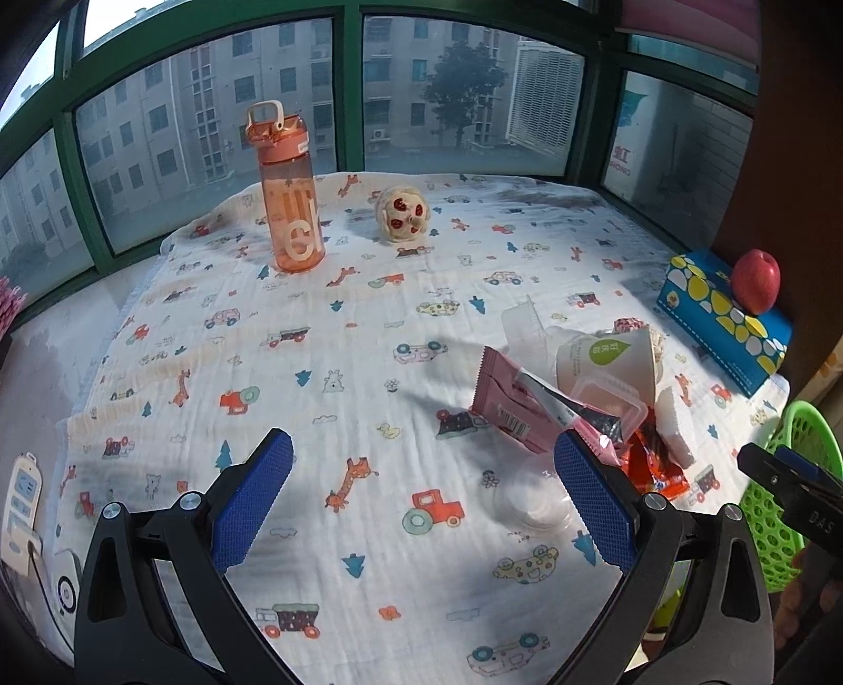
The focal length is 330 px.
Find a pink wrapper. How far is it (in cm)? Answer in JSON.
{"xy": [510, 398], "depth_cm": 22.8}
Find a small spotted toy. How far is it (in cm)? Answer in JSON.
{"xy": [402, 212], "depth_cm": 43.8}
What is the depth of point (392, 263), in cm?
44.1
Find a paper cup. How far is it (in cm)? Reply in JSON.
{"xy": [619, 355], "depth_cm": 21.6}
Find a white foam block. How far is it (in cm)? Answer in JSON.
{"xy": [674, 422], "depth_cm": 20.2}
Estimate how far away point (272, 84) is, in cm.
40.4
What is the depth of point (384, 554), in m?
0.191
